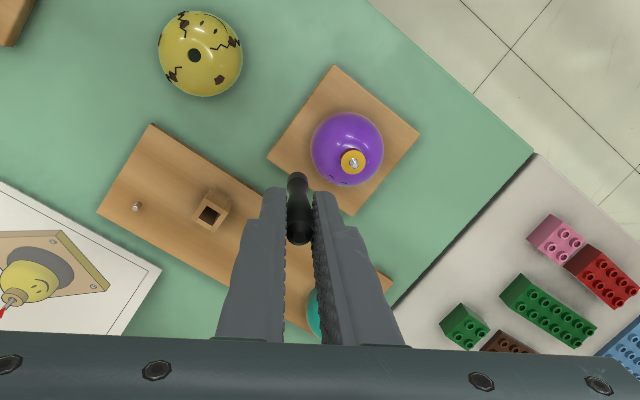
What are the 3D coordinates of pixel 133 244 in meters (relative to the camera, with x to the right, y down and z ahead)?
(-0.163, 0.039, 0.339)

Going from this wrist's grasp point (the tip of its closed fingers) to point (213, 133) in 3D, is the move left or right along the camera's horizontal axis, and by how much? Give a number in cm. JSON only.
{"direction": "left", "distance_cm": 7.3}

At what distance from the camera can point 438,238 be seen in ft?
1.175

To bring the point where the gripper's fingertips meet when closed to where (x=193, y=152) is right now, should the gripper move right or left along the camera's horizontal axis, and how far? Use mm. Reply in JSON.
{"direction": "left", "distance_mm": 88}

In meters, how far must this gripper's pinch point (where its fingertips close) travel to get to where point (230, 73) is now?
0.128

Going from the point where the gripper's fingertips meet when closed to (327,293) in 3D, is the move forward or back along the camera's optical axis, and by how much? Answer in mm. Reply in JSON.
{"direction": "back", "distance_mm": 84}

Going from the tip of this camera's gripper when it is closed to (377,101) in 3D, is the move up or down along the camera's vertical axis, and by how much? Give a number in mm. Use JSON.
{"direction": "up", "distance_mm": 82}

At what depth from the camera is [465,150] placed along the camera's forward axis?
0.330 metres

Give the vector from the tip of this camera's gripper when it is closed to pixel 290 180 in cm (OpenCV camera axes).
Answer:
(-0.7, -1.7, 3.3)

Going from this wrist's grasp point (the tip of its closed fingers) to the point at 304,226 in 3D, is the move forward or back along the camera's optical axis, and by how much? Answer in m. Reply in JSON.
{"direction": "back", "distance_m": 0.031}

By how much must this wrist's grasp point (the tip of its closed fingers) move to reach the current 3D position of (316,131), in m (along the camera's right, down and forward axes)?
(0.009, -0.057, 0.085)

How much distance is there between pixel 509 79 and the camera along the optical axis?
112.5 centimetres

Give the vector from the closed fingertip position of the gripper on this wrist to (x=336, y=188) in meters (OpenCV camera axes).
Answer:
(0.025, -0.015, 0.116)

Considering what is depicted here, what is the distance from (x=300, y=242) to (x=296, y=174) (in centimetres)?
7.8

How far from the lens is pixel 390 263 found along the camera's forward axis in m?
0.364

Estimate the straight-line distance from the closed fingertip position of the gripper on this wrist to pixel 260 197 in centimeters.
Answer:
12.2

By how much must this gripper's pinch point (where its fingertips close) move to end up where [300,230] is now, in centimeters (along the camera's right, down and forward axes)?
(0.3, 0.8, -3.3)

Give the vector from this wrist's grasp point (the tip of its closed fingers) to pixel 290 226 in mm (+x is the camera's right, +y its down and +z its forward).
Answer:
(-2, 7, -30)
